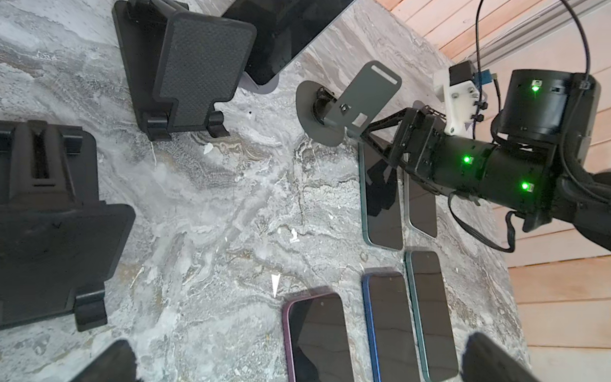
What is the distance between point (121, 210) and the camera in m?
0.158

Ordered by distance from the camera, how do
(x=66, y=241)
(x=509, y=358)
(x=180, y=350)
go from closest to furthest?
(x=509, y=358) → (x=66, y=241) → (x=180, y=350)

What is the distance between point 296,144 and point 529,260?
0.589 meters

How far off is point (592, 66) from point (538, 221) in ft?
1.776

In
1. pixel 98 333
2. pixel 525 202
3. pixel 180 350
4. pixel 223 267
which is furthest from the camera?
pixel 525 202

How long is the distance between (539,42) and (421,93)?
0.333m

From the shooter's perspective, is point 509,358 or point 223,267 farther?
point 223,267

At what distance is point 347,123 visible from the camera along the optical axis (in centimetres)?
38.8

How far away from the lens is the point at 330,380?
32.7 cm

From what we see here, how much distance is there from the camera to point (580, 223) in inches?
11.13

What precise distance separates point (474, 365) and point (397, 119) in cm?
33.5

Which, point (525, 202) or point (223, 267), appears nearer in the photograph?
point (223, 267)

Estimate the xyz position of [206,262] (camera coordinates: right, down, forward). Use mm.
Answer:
(-82, 54, 282)

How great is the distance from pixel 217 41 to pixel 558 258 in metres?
0.731

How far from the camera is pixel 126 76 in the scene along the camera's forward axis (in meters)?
0.274

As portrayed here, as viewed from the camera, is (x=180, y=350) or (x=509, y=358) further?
(x=180, y=350)

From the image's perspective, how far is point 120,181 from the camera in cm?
25.3

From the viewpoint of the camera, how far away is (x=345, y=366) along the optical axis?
34.3 centimetres

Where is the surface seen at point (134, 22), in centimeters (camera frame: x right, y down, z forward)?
(-15.0, -13.8, 28.2)

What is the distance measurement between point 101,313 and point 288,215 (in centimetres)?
18.2

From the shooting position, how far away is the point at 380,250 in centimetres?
43.3

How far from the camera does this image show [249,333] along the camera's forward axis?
29.2 centimetres

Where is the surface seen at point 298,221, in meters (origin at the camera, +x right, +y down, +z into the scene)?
(-0.008, 0.029, 0.357)
